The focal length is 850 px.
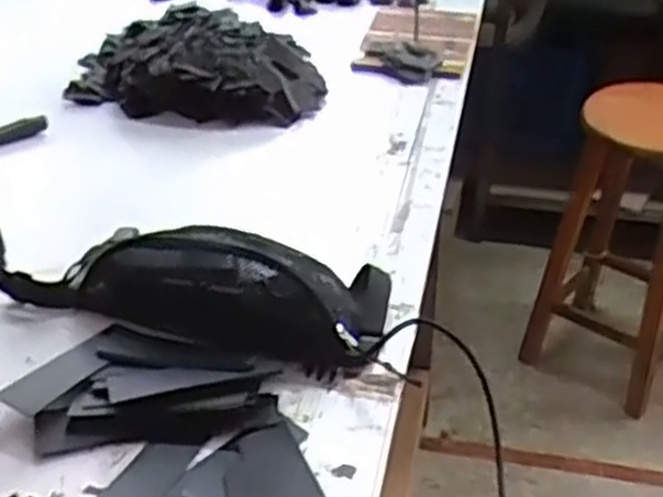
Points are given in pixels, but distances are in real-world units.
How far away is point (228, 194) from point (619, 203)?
1301 millimetres

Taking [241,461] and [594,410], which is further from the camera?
[594,410]

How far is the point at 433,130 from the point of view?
46.83 inches

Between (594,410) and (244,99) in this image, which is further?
(594,410)

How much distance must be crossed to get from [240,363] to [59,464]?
168mm

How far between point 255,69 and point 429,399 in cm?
87.3

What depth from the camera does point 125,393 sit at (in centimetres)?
73.2

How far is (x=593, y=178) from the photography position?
6.734 ft

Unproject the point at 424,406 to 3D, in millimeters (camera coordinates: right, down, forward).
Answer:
(194, 328, 1755)

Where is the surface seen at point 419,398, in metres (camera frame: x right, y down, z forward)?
(0.182, 0.311, 1.750)

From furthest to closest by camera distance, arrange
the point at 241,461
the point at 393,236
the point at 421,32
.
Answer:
1. the point at 421,32
2. the point at 393,236
3. the point at 241,461

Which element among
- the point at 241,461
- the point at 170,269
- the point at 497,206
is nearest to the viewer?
the point at 241,461

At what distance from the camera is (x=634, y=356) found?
5.771 ft

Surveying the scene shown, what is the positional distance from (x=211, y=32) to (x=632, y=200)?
4.458ft

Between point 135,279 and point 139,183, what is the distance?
412 millimetres

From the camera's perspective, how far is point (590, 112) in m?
1.603

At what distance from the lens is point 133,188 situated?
1239 millimetres

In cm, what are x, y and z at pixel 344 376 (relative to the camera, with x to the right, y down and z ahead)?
(1.2, 11.9, 78.5)

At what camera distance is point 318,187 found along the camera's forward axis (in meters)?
1.190

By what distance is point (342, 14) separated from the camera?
1.521 metres

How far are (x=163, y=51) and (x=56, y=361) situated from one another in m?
0.566

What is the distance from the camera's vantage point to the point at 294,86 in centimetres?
123.4

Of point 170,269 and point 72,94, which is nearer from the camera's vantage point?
point 170,269
